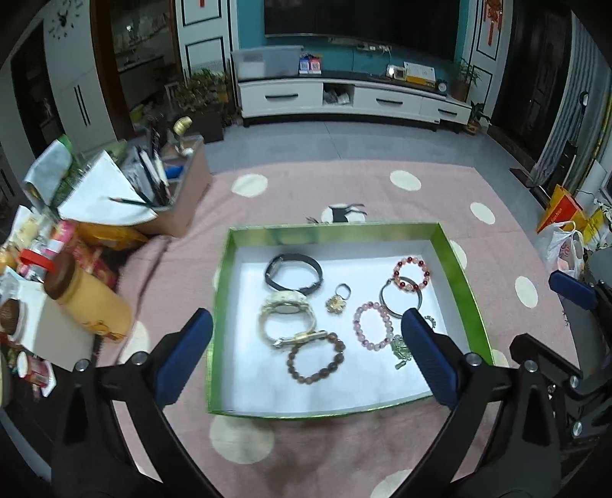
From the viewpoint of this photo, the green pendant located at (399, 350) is 9.5 inches away.
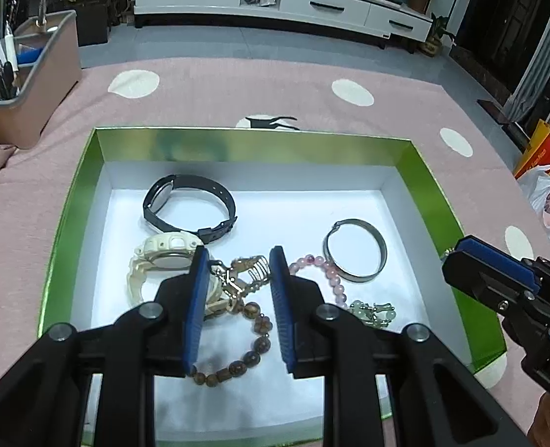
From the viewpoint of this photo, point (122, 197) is 9.3 inches away.
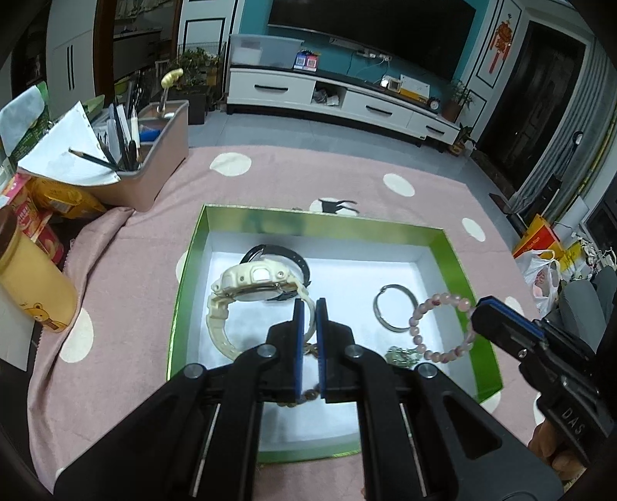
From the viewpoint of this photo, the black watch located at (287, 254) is 10.0 inches away.
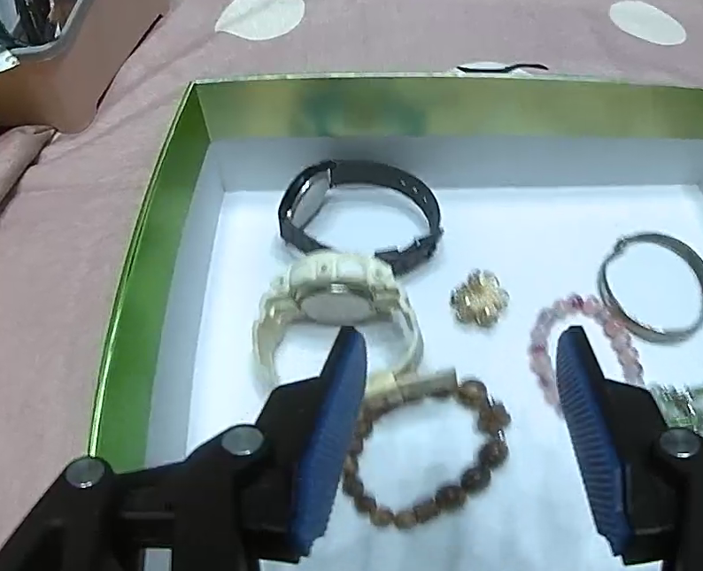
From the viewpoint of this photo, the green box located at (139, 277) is 6.9 inches away.
